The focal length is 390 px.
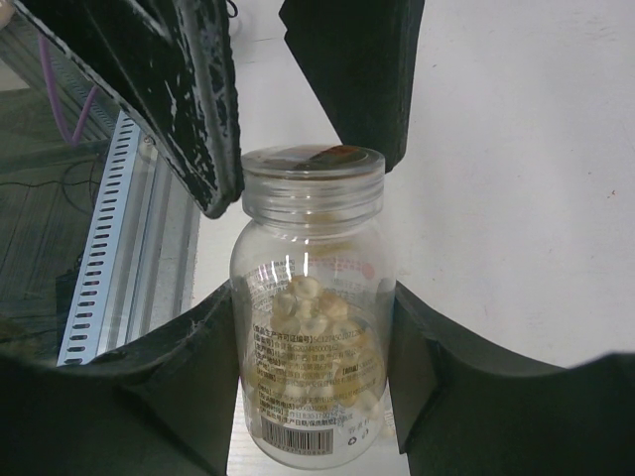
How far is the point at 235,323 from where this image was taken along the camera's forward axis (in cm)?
11.8

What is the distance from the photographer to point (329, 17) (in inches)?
4.84

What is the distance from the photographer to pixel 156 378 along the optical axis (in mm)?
63

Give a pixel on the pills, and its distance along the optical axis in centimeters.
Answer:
[310, 307], 9.9 centimeters

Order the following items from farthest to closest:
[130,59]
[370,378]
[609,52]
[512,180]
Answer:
[609,52] → [512,180] → [370,378] → [130,59]

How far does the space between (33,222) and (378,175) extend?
1.108 m

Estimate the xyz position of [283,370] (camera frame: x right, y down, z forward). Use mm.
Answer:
(-10, 36, 106)

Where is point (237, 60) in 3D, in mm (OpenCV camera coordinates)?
(-107, -236, 504)

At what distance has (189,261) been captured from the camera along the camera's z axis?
39.0cm

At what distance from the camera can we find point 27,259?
91.4cm

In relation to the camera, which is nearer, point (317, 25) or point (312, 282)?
point (312, 282)

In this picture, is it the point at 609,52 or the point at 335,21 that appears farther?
the point at 609,52

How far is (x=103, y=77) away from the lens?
8.9 cm

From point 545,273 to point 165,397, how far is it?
35.5 centimetres

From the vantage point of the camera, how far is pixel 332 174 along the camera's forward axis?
3.52 inches

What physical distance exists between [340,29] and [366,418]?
123mm

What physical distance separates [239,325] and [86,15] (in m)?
0.088

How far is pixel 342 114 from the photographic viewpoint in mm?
131
